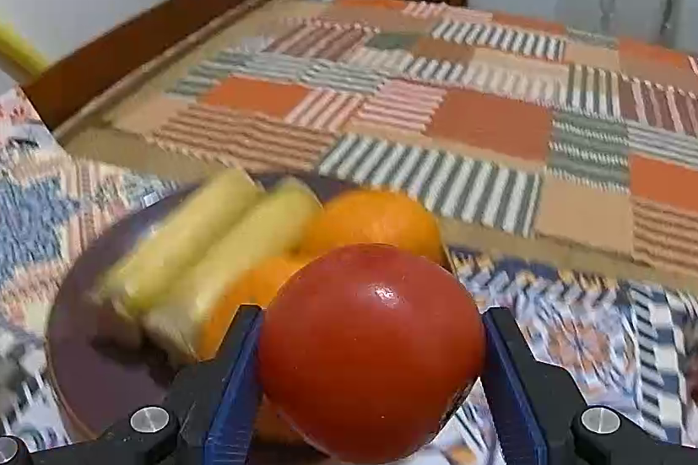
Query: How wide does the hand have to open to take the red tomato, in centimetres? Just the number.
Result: 4.2
